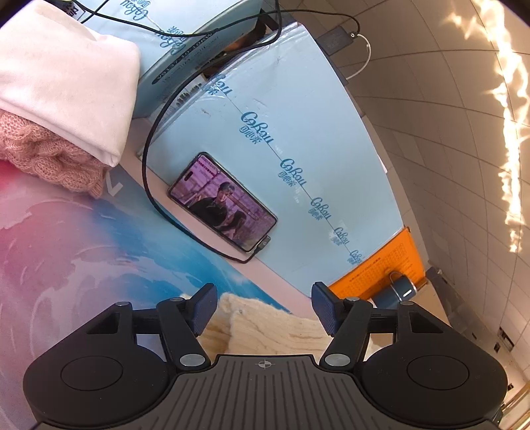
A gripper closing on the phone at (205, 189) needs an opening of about 0.074 m.
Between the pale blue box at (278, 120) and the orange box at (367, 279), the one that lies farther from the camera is the orange box.
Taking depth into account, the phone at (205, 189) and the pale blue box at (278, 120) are 0.135 m apart.
